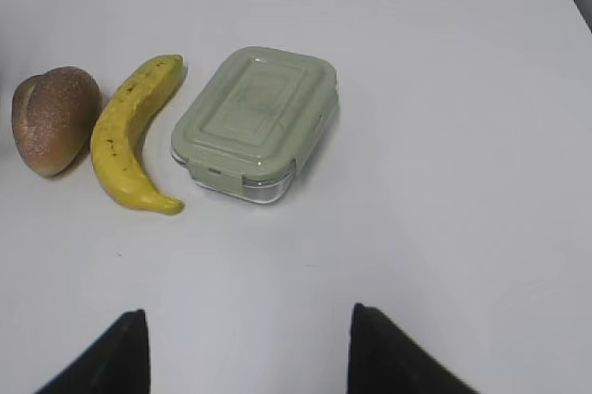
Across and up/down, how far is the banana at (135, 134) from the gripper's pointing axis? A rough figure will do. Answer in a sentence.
It's 95 mm left and 38 mm down in the gripper's frame.

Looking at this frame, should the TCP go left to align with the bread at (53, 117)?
Yes

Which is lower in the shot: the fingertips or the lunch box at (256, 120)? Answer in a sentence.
The fingertips are lower in the shot.

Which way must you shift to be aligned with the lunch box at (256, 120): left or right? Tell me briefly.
Confirmed: right.

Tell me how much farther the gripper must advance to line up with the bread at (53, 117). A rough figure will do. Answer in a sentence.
That'd be 353 mm.

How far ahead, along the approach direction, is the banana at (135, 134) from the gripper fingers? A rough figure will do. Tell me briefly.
About 374 mm along the axis.

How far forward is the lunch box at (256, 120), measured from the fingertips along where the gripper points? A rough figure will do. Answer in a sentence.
I'd say 313 mm.

